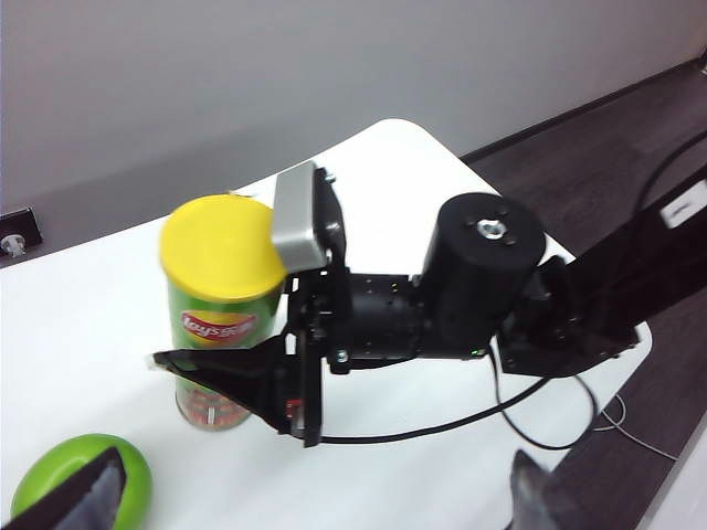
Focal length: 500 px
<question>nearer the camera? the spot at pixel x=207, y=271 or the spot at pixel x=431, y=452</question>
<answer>the spot at pixel x=207, y=271</answer>
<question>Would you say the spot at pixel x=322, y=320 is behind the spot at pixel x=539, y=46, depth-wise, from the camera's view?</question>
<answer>no</answer>
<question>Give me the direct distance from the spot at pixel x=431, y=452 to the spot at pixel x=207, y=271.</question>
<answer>28.1cm</answer>
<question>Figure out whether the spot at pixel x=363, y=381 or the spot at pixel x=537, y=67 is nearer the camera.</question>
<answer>the spot at pixel x=363, y=381</answer>
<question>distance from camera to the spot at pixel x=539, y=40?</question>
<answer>149.9cm</answer>
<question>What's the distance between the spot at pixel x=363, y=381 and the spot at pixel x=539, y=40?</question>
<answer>139.4cm</answer>
